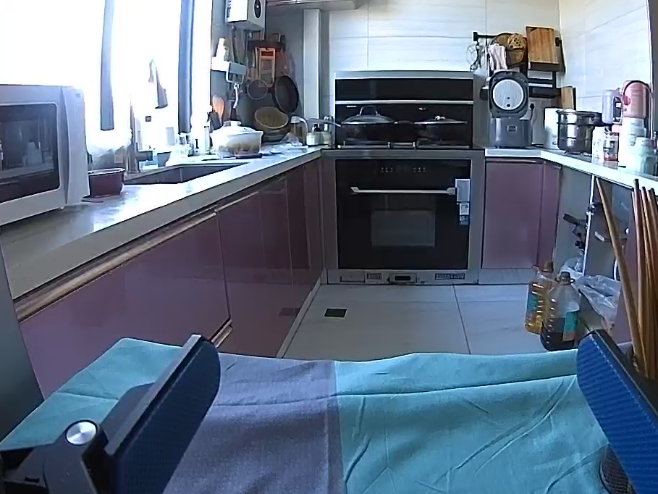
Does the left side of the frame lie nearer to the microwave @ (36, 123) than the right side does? Yes
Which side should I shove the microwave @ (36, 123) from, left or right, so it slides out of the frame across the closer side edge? Right
